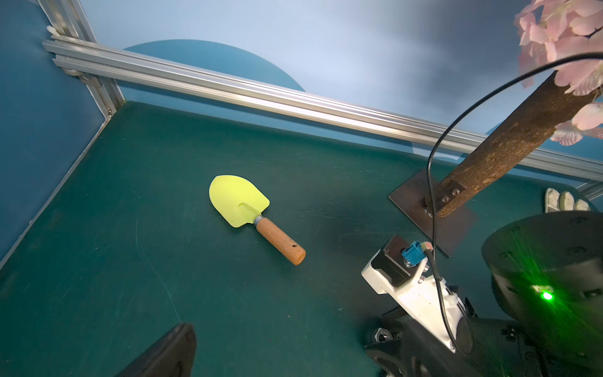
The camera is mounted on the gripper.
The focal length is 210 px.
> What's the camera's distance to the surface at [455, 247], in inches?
14.5 inches
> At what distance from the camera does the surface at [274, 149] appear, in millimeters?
407 millimeters
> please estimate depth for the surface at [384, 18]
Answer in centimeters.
31.7 centimeters
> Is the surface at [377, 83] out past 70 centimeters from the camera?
nope
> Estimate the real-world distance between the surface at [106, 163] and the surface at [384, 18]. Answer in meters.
0.469 meters
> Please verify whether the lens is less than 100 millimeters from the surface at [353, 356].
nope
